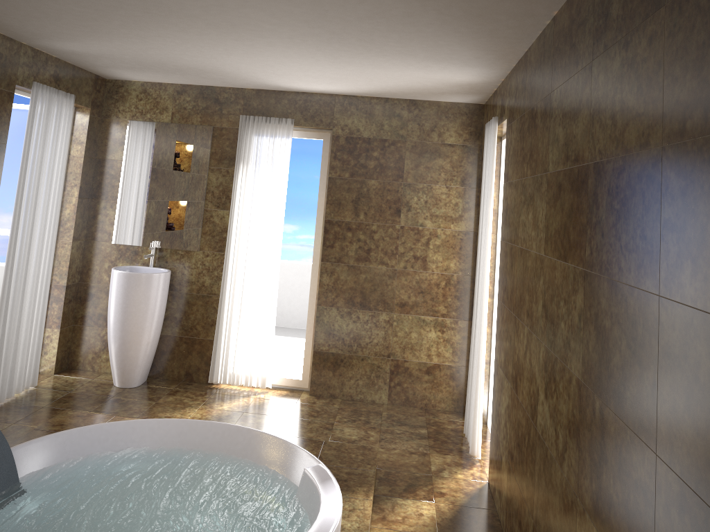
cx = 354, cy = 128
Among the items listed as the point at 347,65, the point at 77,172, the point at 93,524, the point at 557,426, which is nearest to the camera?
the point at 557,426

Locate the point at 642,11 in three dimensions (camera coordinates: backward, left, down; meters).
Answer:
(-1.66, -0.79, -0.32)

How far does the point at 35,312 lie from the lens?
4.48 meters

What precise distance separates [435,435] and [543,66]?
9.33 ft

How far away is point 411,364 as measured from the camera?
484 cm

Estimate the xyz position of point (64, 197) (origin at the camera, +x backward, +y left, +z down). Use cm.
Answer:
(-505, 244, 58)

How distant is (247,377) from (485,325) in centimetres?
209

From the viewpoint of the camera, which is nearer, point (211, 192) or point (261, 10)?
point (261, 10)

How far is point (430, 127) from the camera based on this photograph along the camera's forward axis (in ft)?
16.6

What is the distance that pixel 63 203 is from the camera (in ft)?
16.5

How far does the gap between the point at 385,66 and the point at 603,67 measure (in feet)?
7.01

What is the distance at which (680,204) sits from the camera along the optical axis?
1.35 meters

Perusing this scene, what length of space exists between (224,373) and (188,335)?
0.45 metres

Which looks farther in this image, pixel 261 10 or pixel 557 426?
pixel 261 10

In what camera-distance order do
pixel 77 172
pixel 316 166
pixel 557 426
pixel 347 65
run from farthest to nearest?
pixel 316 166 > pixel 77 172 > pixel 347 65 > pixel 557 426

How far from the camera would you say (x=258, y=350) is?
194 inches

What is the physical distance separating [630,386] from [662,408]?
19 cm

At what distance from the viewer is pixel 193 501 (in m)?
2.92

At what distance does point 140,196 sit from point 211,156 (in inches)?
27.9

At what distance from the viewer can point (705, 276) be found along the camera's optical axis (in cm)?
121

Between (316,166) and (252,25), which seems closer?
(252,25)

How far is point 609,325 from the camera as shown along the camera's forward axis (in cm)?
174

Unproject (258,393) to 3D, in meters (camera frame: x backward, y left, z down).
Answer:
(-4.83, 0.78, 2.14)
